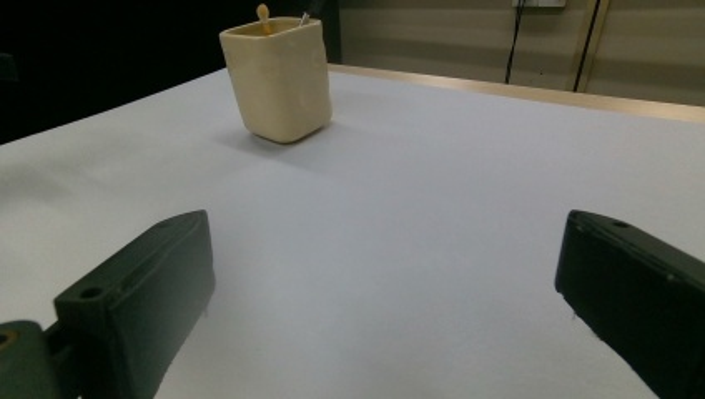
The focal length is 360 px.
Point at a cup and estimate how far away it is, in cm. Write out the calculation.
Location: (278, 64)
Endpoints: (271, 35), (297, 140)
Span in the image = sqrt((297 - 271)**2 + (140 - 35)**2) = 108 px
Actual span ~ 10.4 cm
Distance from the camera = focal length * actual span / span in the image = 360 * 10.4 / 108 = 34.7 cm
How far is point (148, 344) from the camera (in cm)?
6.5
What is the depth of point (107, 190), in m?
0.345
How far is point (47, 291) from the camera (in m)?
0.241
